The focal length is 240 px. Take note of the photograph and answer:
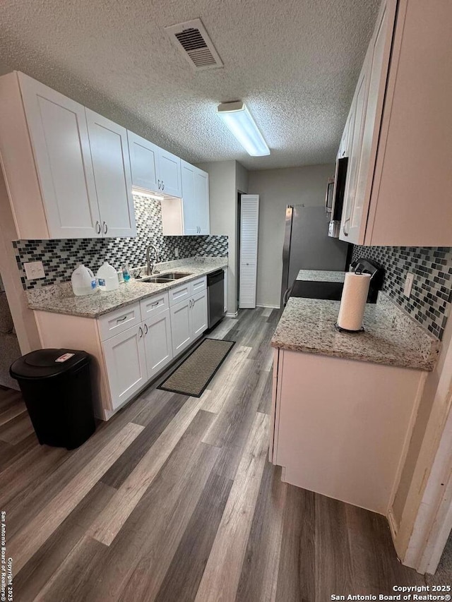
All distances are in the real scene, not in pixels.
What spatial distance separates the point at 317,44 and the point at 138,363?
2.50 metres

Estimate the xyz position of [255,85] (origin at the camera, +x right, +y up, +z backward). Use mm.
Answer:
(207, 1530, -1701)

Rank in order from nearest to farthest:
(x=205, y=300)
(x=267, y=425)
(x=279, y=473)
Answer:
1. (x=279, y=473)
2. (x=267, y=425)
3. (x=205, y=300)

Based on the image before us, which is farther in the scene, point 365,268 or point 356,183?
point 365,268

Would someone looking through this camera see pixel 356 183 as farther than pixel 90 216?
No

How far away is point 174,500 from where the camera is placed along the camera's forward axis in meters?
1.36

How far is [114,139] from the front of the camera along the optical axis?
2.05m

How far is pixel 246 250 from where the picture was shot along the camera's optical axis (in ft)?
14.5

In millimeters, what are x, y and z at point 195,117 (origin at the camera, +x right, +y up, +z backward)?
(-280, 1671, -2188)

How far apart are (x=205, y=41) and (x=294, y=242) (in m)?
2.34

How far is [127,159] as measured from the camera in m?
2.20

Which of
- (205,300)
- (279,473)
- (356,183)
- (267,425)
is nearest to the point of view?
(356,183)

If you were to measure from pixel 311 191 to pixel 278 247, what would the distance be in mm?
1049

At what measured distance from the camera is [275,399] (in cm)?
131

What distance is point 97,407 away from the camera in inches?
76.3

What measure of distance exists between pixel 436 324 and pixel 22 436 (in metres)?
2.66

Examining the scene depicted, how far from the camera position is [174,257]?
3.77 meters

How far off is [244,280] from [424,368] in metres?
3.64

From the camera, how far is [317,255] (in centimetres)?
327

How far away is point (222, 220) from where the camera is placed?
12.8ft

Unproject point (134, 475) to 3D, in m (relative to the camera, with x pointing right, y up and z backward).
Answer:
(-0.57, -1.09, -1.50)

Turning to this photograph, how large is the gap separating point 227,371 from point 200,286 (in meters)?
1.19

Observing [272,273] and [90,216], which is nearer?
[90,216]
